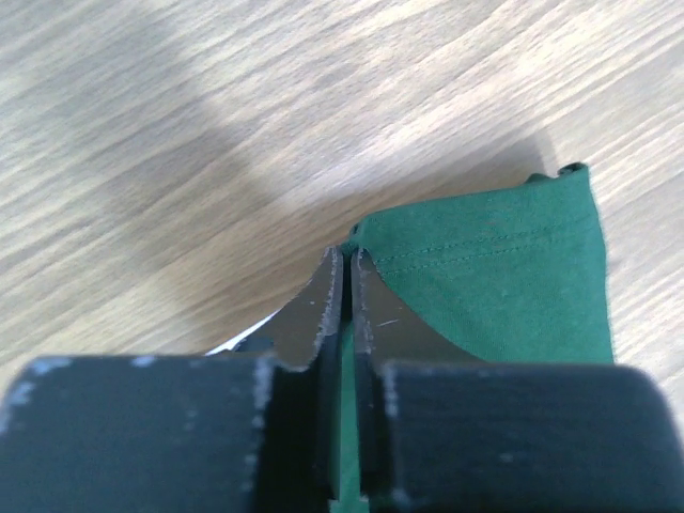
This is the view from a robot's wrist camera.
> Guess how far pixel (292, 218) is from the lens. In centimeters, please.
Its depth is about 16.9 cm.
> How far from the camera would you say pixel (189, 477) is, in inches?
It's about 1.4 in away.
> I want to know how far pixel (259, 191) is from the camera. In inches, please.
It's roughly 6.5 in from the lens.
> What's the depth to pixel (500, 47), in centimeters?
It's roughly 17.5 cm from the lens.
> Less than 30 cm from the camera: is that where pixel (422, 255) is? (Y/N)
Y
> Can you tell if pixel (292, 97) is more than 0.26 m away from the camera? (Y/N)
N
